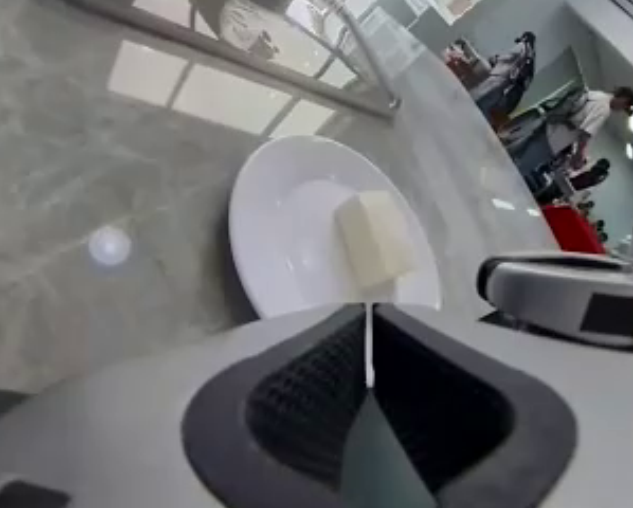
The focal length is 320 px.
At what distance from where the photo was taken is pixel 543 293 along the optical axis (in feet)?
0.450

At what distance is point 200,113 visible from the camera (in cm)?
16.5

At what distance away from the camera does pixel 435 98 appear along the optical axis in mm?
500

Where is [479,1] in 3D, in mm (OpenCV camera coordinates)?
(1447, -2171, 1971)

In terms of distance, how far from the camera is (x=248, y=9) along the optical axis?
0.760 feet

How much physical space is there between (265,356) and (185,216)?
0.084 metres

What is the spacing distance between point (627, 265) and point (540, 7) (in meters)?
5.104

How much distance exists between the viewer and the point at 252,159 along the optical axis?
0.162 meters

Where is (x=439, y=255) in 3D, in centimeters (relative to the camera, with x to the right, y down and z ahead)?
(10.5, 0.5, 27.0)

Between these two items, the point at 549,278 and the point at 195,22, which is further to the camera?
the point at 195,22

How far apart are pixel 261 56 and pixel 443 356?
0.793 feet

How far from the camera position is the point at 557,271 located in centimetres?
13.4

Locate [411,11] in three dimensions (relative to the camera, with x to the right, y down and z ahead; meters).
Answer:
(0.803, -2.061, 2.120)

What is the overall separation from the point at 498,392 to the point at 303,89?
0.247 meters

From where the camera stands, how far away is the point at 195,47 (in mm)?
178

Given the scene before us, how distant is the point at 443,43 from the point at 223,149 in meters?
3.188

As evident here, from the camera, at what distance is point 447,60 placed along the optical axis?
2.975 metres

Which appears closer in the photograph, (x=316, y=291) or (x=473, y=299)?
(x=316, y=291)

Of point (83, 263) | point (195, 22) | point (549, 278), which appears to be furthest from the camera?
point (195, 22)

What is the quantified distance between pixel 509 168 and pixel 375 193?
63.5 centimetres

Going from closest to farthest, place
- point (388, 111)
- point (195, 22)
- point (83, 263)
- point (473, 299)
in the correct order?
point (83, 263)
point (195, 22)
point (473, 299)
point (388, 111)

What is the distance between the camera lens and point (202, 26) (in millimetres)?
187

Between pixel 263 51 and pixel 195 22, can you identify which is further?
pixel 263 51
